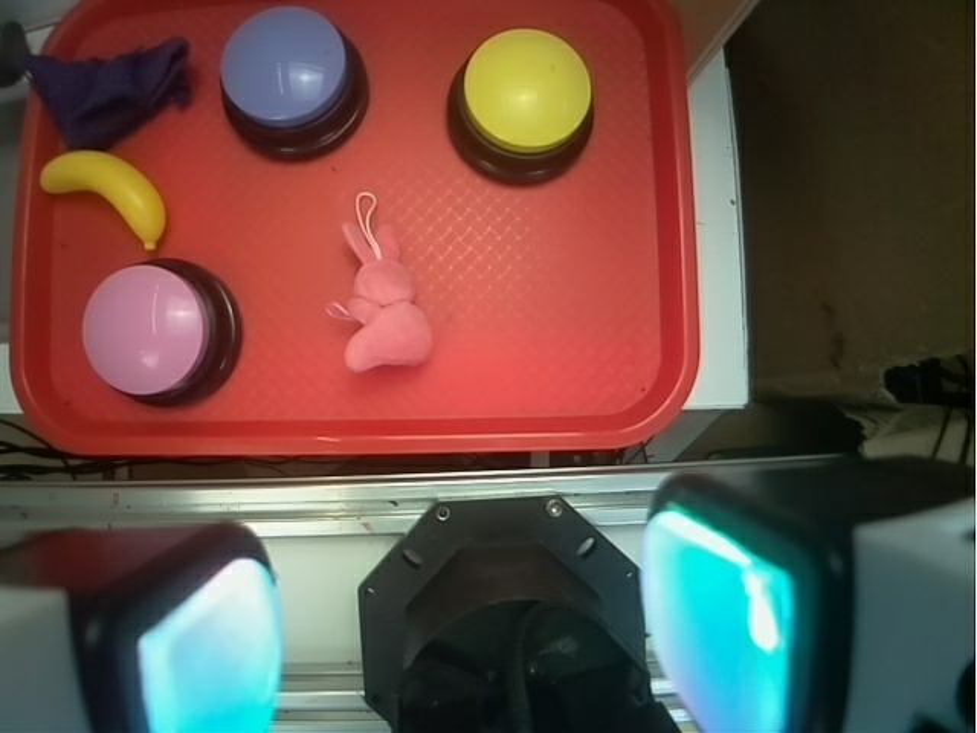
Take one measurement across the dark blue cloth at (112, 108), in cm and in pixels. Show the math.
True size ≈ 5.1 cm
Edges: (106, 58), (117, 141)
Size in pixels = √((117 - 106)² + (141 - 58)²) = 84 px
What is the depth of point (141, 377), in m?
0.260
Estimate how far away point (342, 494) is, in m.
0.278
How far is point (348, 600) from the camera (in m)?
0.281
